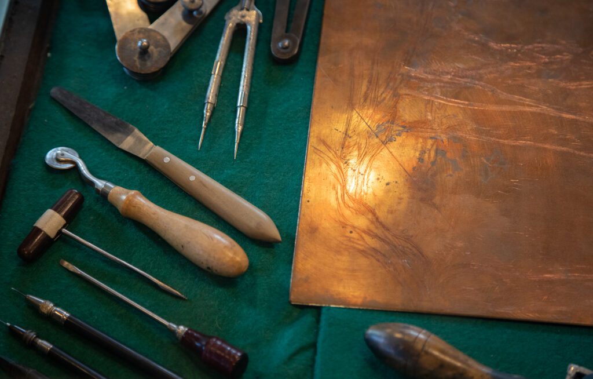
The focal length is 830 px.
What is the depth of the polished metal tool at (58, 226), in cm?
56.2
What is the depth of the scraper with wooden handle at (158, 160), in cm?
57.9
